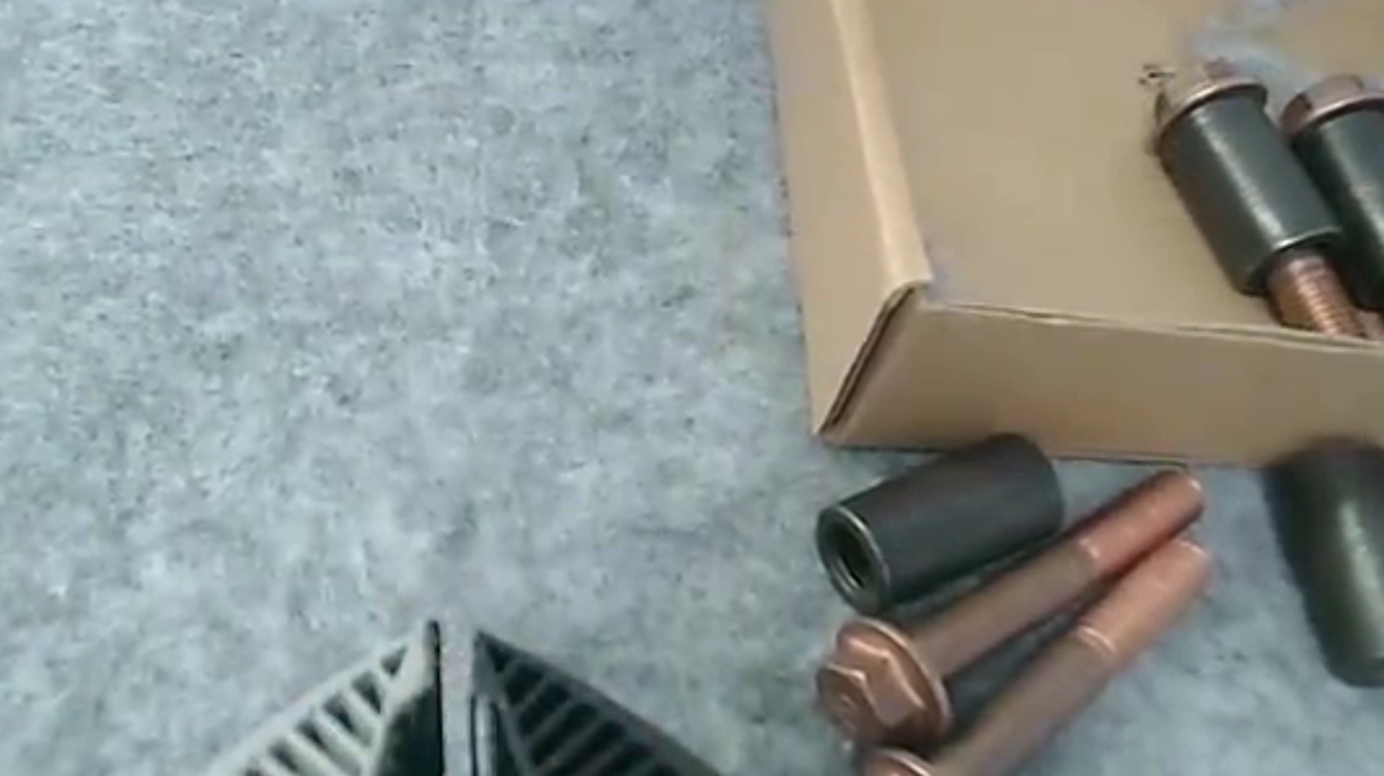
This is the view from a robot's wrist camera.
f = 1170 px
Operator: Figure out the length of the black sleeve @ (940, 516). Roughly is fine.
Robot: ~4 cm
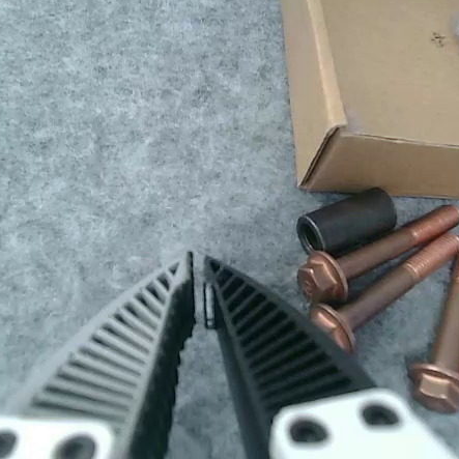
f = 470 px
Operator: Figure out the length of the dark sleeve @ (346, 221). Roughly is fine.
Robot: ~4 cm
